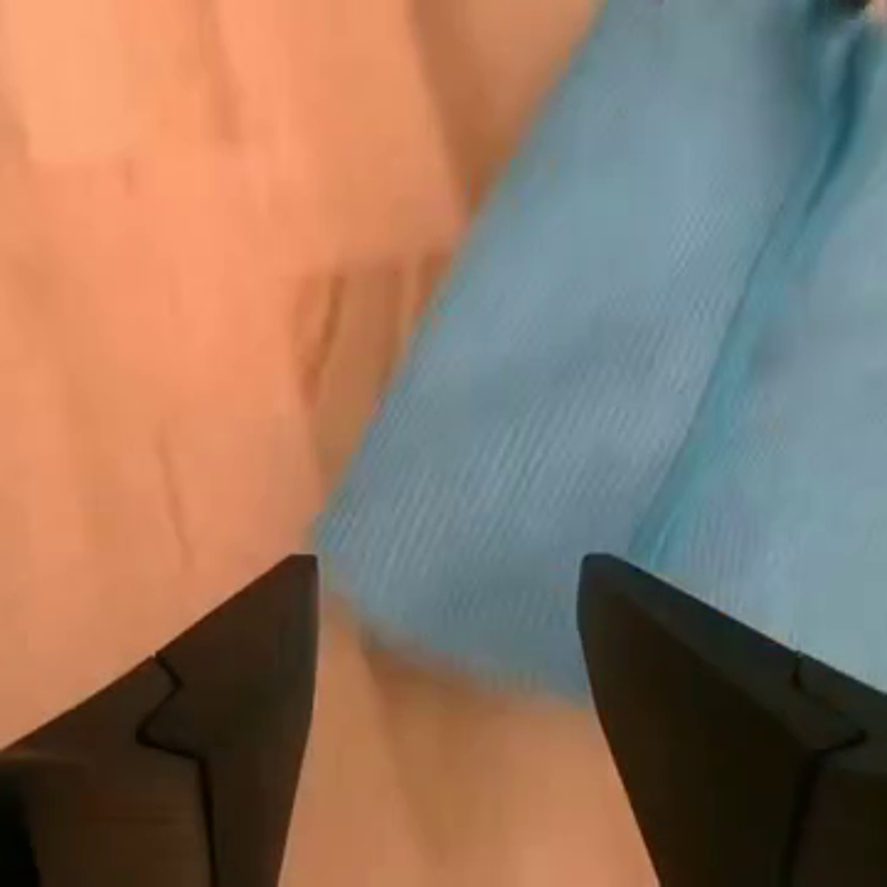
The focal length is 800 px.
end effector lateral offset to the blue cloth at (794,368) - right: 8.7 centimetres
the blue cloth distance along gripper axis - 9.0 centimetres
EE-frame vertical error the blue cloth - up: 0.7 centimetres
